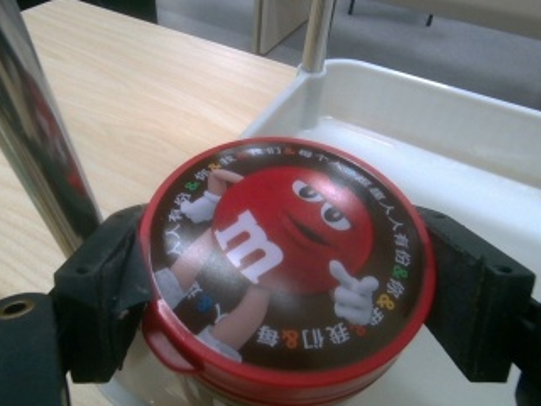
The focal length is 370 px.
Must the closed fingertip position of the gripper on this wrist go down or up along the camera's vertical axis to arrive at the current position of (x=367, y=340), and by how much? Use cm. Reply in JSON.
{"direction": "down", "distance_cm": 1.9}

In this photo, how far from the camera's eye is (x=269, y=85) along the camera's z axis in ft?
1.117

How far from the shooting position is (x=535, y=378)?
0.223 feet

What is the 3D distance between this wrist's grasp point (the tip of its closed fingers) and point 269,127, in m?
0.089

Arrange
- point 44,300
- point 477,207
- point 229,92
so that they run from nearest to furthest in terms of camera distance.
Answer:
point 44,300, point 477,207, point 229,92

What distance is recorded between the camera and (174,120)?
11.54 inches

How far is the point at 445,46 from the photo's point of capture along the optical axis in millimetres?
1900

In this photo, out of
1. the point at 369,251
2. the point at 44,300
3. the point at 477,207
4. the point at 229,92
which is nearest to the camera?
the point at 44,300

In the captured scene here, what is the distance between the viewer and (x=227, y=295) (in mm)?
72

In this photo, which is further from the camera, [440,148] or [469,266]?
[440,148]

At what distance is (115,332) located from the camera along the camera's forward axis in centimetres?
6.8

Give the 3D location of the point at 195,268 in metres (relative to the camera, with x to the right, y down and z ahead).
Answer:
(-0.015, 0.013, 0.074)

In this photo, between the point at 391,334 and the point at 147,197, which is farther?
the point at 147,197

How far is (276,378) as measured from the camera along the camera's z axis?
0.064 meters

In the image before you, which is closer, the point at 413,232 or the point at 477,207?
the point at 413,232

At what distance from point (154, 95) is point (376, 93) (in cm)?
18.9

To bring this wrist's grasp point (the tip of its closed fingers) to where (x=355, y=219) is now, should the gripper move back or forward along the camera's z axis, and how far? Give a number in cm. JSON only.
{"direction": "back", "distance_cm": 2.5}

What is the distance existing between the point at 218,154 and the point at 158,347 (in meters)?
0.049

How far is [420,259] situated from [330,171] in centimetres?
3.0

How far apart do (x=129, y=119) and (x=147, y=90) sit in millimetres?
44

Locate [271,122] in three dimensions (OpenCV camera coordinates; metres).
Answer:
(0.000, -0.041, 0.189)

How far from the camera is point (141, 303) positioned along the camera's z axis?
7.1 centimetres

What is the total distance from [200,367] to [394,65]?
1885 millimetres

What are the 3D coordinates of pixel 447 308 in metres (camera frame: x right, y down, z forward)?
(0.038, 0.023, 0.082)

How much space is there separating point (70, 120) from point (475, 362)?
0.304 meters

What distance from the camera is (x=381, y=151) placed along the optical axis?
0.229 metres

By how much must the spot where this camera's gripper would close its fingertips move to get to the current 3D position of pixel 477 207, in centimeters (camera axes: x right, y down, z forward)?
(11.2, -0.4, 9.5)
